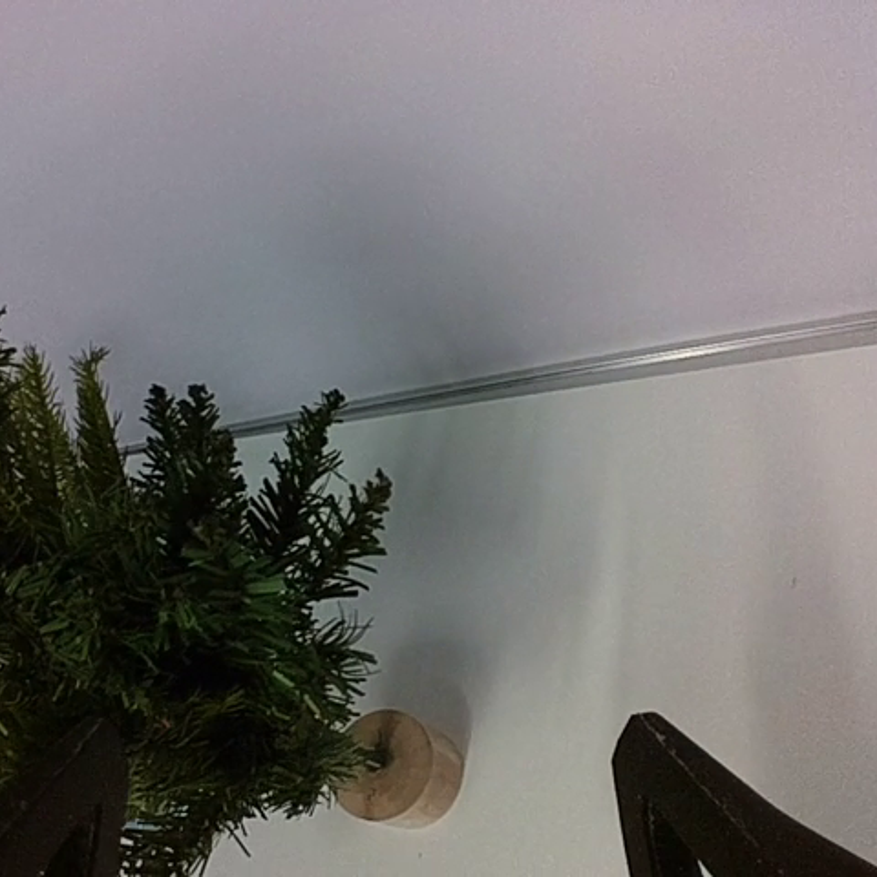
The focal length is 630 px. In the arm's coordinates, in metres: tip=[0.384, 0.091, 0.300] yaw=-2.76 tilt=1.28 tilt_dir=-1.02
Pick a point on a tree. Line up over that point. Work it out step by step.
Tree: at (77, 585)
Where the gripper would land: (632, 855)
Offset right in the picture ≈ -0.094 m
Offset up in the picture ≈ 0.057 m
Picture right, in the arm's axes = (cos(yaw), sin(yaw)) = (cos(-2.76), sin(-2.76)) = (-0.928, -0.372)
Picture up, in the arm's axes = (-sin(yaw), cos(yaw)) = (0.372, -0.928)
Move = offset right × picture right + offset up × picture up = -0.094 × (-0.928, -0.372) + 0.057 × (0.372, -0.928) = (0.108, -0.018) m
Goal = tip + move = (0.384, 0.091) + (0.108, -0.018) = (0.492, 0.073) m
Length of the move = √(0.108² + (-0.018)²) = 0.109 m
Lined up already (within 0.02 m)? 0.109 ≥ 0.02, so no
